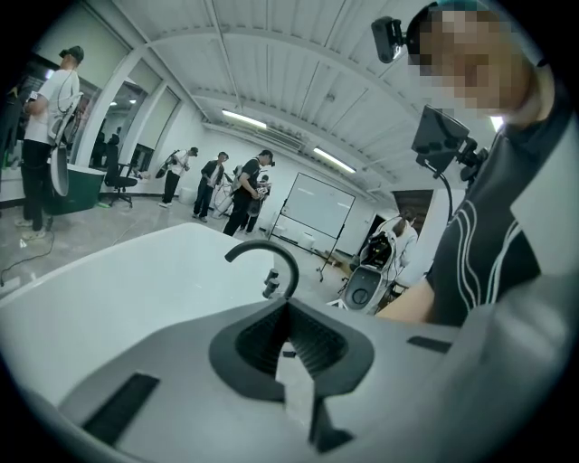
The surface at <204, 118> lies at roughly 291 centimeters from the camera.
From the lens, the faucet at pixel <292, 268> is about 34 centimeters away.
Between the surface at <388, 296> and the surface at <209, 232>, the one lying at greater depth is the surface at <388, 296>.
